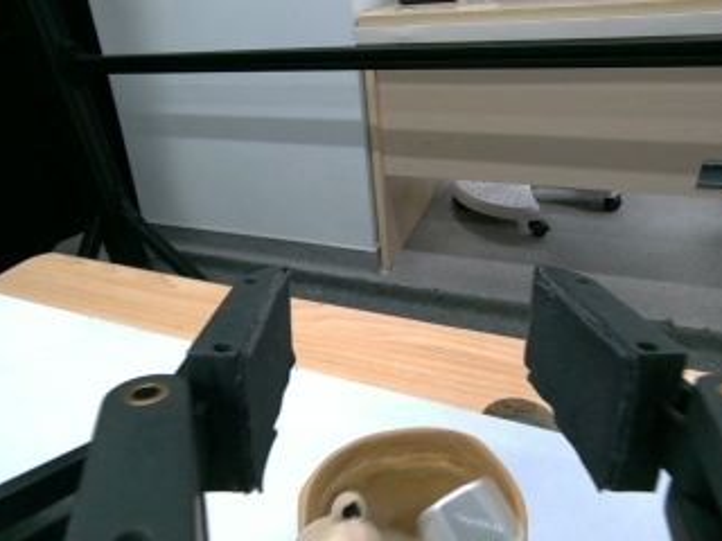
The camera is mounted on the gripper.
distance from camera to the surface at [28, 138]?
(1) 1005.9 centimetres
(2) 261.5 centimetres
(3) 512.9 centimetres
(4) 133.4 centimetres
(4) 133.4 centimetres
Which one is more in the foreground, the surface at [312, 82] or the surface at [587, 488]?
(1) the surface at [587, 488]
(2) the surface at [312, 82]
(1) the surface at [587, 488]
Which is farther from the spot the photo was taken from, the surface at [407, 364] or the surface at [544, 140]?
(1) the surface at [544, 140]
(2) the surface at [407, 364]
(1) the surface at [544, 140]
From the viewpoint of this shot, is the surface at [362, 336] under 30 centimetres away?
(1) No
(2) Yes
(1) No
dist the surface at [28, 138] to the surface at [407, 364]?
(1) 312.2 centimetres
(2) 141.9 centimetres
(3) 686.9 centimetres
(2) 141.9 centimetres
